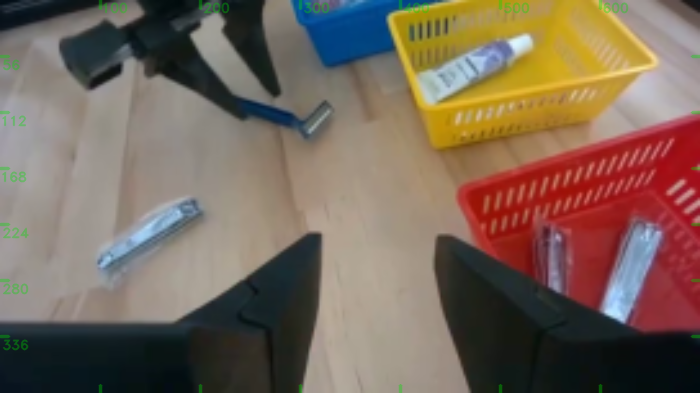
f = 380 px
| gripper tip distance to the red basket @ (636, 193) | 219 millimetres. |
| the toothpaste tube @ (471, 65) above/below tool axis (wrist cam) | Up by 36 millimetres. |
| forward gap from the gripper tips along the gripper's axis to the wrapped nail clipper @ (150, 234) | 143 millimetres. |
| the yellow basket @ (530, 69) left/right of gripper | Right. |
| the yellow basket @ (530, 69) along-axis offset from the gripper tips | 242 millimetres. |
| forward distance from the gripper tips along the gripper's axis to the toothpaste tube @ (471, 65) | 232 millimetres. |
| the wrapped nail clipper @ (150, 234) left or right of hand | Left. |
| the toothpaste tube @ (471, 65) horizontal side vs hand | Right. |
